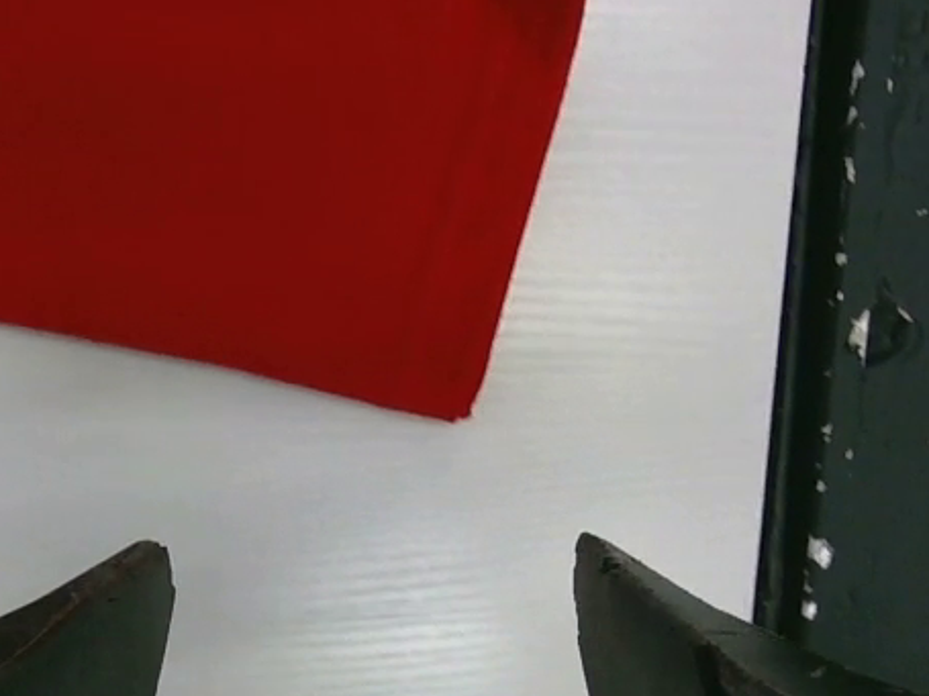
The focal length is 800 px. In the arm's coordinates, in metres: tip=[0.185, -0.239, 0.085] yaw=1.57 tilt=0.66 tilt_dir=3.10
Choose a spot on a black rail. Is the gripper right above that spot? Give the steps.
Black rail: at (905, 335)
Where the gripper would land: (364, 470)
Error right in the image ≈ 0.152 m
Error up in the image ≈ 0.036 m
Image right, in the arm's axes = (cos(yaw), sin(yaw)) = (cos(1.57), sin(1.57)) = (0.001, 1.000)
Image up, in the arm's axes = (-sin(yaw), cos(yaw)) = (-1.000, 0.001)
Move = error right × image right + error up × image up = 0.152 × (0.001, 1.000) + 0.036 × (-1.000, 0.001) = (-0.036, 0.152) m
Goal = tip + move = (0.185, -0.239) + (-0.036, 0.152) = (0.149, -0.087) m
Length of the move = √((-0.036)² + 0.152²) = 0.156 m
Lined up (within 0.02 m)? 0.156 ≥ 0.02, so no
